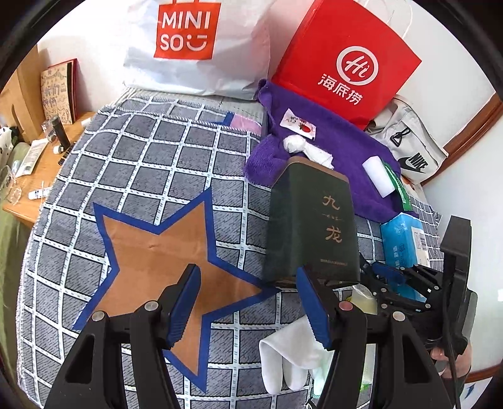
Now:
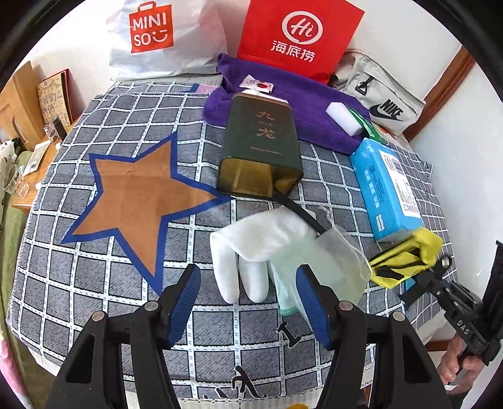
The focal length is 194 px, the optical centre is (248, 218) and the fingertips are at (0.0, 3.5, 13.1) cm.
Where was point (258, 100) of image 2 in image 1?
[318, 171]
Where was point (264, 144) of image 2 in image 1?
[332, 252]
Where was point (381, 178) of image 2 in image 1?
[409, 259]
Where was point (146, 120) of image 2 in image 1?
[169, 161]
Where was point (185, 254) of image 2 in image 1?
[231, 356]
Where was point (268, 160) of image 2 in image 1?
[335, 275]
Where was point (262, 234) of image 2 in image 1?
[309, 338]
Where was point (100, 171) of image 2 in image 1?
[111, 236]
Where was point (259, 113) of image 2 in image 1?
[325, 198]
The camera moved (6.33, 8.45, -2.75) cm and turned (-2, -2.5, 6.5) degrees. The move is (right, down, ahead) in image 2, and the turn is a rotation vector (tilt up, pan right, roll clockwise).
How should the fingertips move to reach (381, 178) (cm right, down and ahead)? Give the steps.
In image 1: (409, 259)
Lens distortion: too large to triangulate
Estimated depth ~ 22.4 cm
Right of the camera ~ 19.0 cm
Down from the camera ~ -5.7 cm
Offset = (right, down, depth) - fingertips = (19.0, -5.7, 22.4) - (0.0, 3.5, 13.1) = (19.0, -9.2, 9.3) cm
Between the fingers? no
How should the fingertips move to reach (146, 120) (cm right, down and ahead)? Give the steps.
In image 1: (169, 161)
Lens distortion: too large to triangulate
Estimated depth ~ 23.3 cm
Right of the camera ~ -15.2 cm
Down from the camera ~ -14.7 cm
Offset = (right, down, depth) - fingertips = (-15.2, -14.7, 23.3) - (0.0, 3.5, 13.1) = (-15.2, -18.2, 10.2) cm
Between the fingers? no
